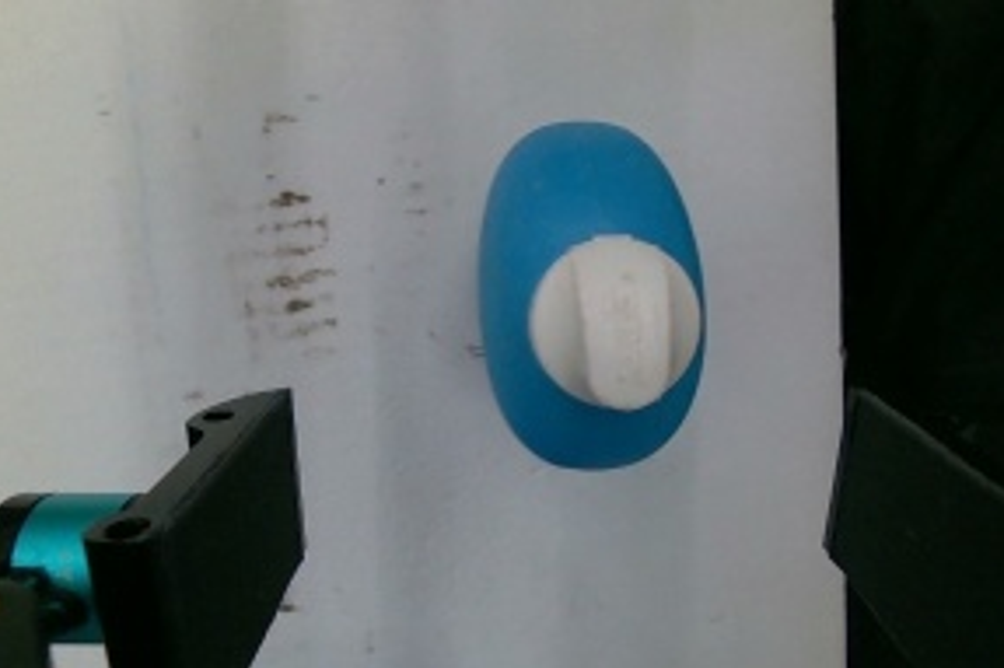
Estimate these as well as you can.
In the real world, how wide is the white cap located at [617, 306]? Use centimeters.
3.1
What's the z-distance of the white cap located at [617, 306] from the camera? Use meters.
0.138
